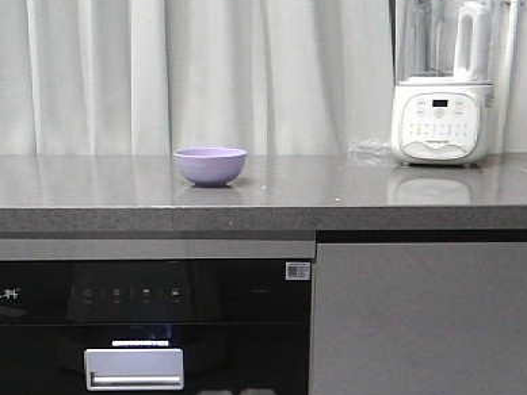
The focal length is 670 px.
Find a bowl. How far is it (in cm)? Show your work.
Location: (210, 165)
Opposite edges: (178, 167), (243, 167)
Apparent size = 243 − 178 = 65 px
Real size ≈ 11.4 cm
Depth = focal length × real size / apparent size = 670 × 11.4 / 65 = 117.5 cm
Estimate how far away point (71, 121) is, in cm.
163.4
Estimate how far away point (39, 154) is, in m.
1.64
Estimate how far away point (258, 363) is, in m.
1.13
